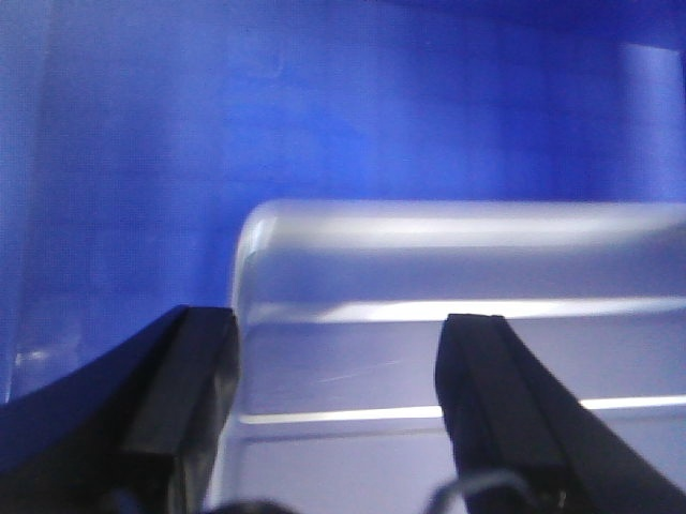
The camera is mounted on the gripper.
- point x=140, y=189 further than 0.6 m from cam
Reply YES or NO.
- NO
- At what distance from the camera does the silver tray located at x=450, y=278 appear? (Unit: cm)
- 29.6 cm
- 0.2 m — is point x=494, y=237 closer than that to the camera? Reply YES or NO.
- NO
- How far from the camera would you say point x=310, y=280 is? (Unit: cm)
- 27.9 cm
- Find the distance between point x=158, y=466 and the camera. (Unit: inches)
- 2.9 in
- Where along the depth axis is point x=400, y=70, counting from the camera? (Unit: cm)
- 32.1 cm
